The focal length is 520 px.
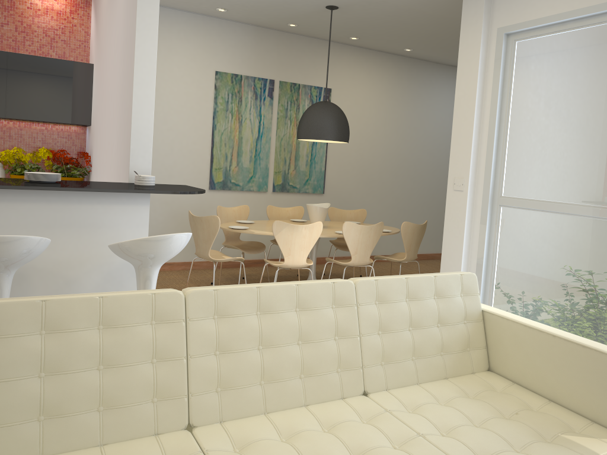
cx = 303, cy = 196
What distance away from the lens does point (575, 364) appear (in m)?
2.28

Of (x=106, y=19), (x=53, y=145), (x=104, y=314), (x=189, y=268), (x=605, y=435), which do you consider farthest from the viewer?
(x=189, y=268)

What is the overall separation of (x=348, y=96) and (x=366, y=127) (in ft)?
1.79

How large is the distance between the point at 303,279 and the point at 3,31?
14.1 feet

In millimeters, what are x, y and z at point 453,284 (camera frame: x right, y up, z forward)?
(763, -445, 2664)

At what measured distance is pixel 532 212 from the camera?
4.24 m

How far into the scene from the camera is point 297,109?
23.7 feet

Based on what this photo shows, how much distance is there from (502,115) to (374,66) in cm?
360

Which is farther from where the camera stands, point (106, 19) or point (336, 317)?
point (106, 19)

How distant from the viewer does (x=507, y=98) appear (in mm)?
4466

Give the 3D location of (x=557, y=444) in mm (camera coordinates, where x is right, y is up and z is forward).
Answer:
(973, -948, 2010)

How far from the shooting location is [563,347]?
2329 mm

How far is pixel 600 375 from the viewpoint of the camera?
2181 mm

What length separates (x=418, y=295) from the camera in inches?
100

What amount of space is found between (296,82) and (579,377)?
18.5 ft

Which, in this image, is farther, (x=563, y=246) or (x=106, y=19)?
(x=106, y=19)

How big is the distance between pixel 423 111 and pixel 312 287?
660 cm

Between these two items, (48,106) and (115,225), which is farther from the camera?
(48,106)

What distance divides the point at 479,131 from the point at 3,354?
4.03 meters

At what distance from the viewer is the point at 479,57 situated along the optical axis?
4550 mm

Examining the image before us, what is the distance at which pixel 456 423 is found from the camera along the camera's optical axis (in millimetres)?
2097

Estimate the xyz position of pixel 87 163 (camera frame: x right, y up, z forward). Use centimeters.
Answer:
(-227, 34, 552)

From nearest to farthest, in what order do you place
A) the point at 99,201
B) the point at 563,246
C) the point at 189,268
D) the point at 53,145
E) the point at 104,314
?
1. the point at 104,314
2. the point at 99,201
3. the point at 563,246
4. the point at 53,145
5. the point at 189,268
